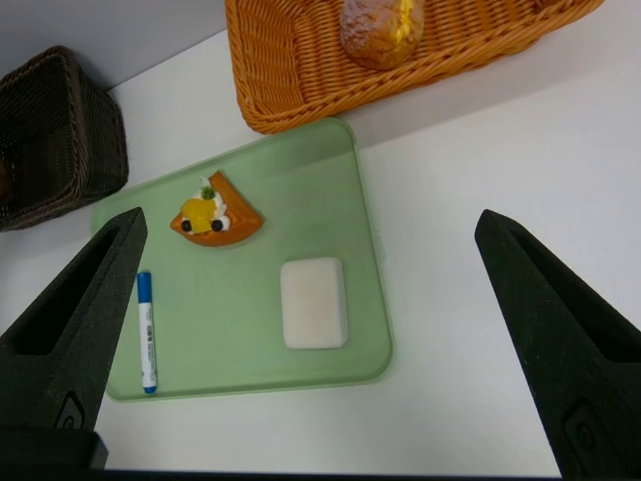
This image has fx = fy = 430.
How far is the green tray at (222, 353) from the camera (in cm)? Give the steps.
Physical size ≈ 27.2 cm
Edge pixels: (229, 151), (252, 391)
Apparent size = √((252 − 229)² + (391 − 151)²) = 241 px
Distance = focal length × physical size / apparent size = 430 × 27.2 / 241 = 48.5 cm
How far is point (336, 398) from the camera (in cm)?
42.0
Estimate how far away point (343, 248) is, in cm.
43.4
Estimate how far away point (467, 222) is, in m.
0.385
